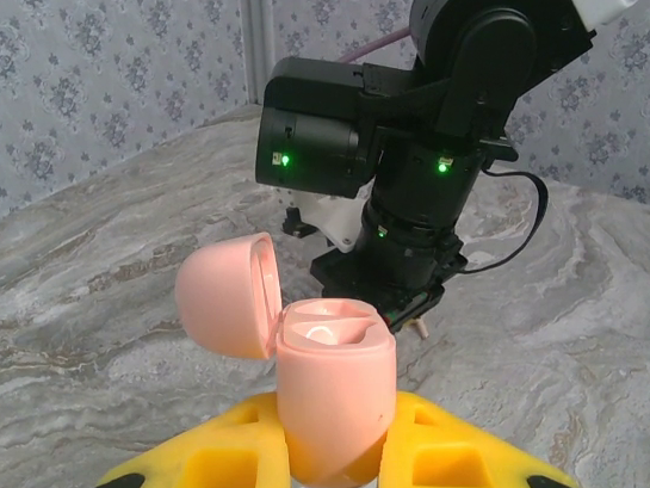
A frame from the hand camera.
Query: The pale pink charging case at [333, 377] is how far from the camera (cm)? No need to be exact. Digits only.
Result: 7
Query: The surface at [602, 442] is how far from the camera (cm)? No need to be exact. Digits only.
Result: 33
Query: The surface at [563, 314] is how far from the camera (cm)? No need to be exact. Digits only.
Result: 43
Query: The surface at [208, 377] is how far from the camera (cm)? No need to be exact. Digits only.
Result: 37
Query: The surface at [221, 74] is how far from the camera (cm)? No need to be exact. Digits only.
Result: 81
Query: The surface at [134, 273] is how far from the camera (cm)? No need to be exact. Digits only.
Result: 46
